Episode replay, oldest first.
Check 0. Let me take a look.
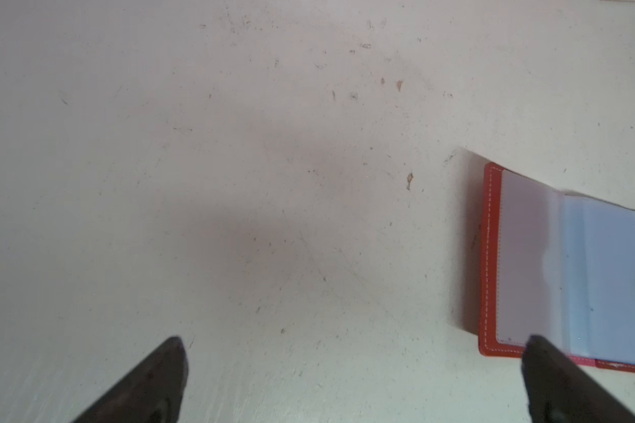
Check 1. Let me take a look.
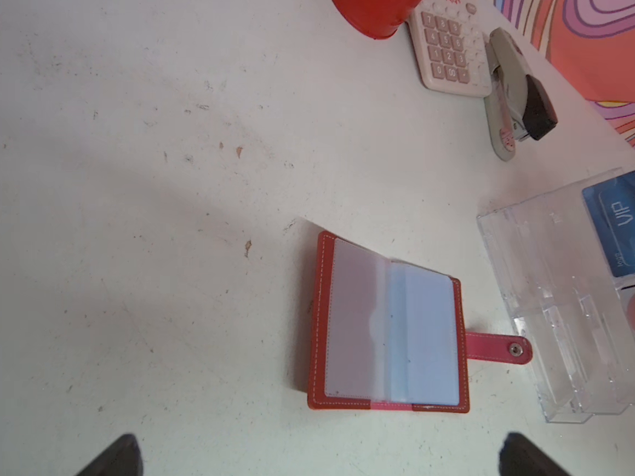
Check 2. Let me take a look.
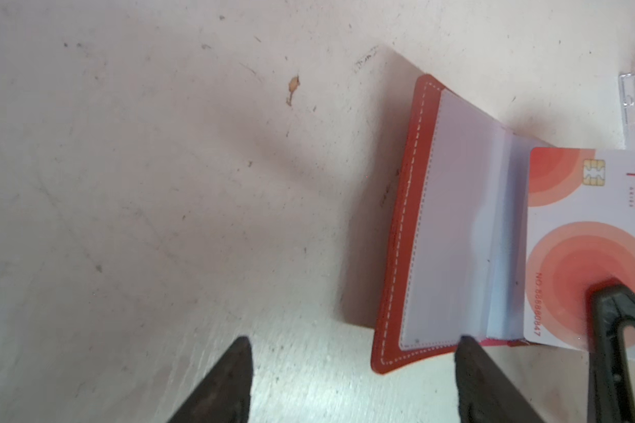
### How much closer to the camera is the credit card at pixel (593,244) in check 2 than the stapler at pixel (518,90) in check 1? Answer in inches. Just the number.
10.2

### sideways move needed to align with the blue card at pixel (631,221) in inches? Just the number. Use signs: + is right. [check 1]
11.8

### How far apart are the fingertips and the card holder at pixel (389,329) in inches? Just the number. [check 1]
7.2

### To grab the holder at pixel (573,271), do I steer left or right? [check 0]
right

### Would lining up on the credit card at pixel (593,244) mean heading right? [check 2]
Yep

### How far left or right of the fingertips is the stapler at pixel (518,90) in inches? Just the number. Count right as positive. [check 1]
9.0

